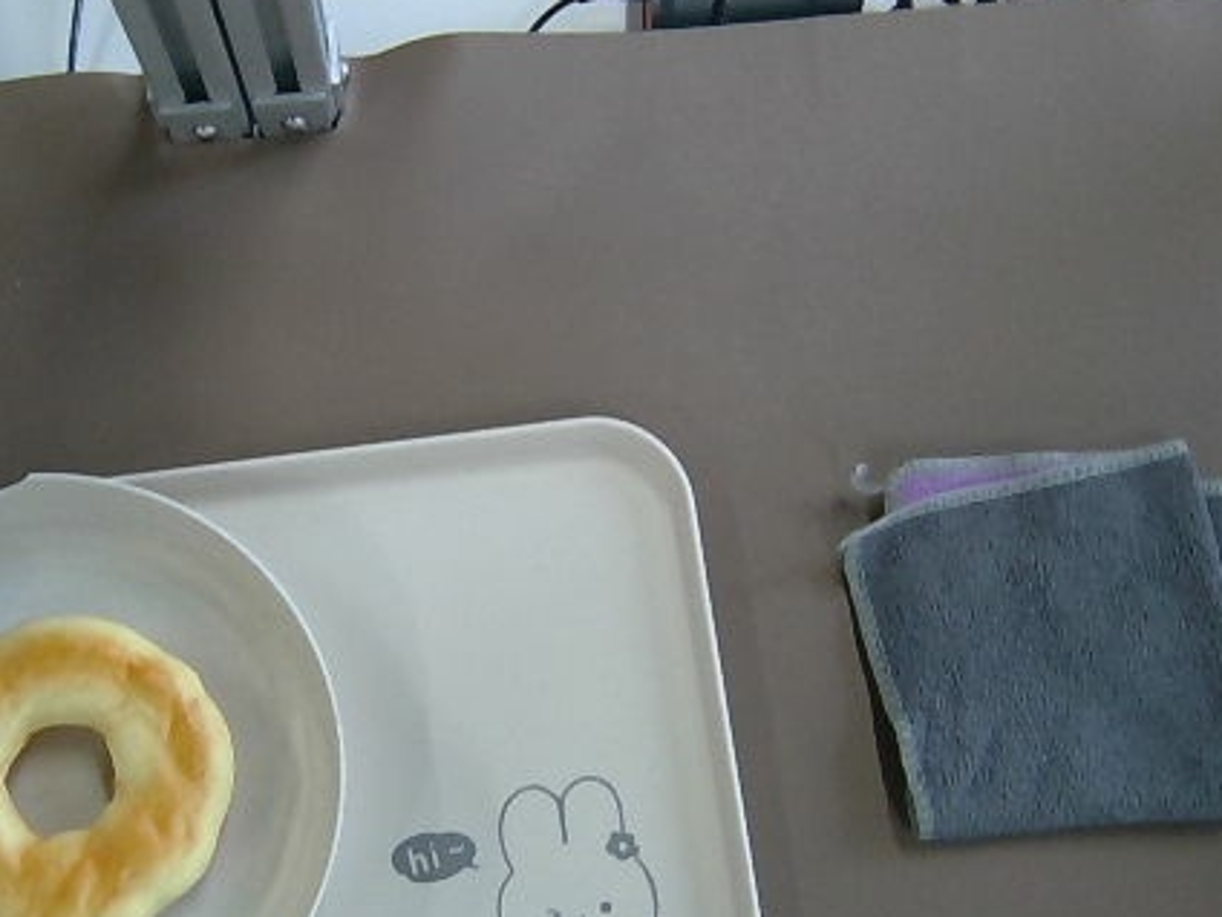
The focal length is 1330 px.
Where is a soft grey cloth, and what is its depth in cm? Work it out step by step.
Location: (1050, 598)
Edges: (1047, 453), (1075, 827)
Span in the image = √((1075 - 1047)² + (827 - 453)²) = 375 px
True span ≈ 12.7 cm
Distance from the camera = focal length × true span / span in the image = 1330 × 12.7 / 375 = 45.0 cm
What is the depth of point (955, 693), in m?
0.450
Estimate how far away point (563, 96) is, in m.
0.497
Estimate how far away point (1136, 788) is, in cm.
44.3
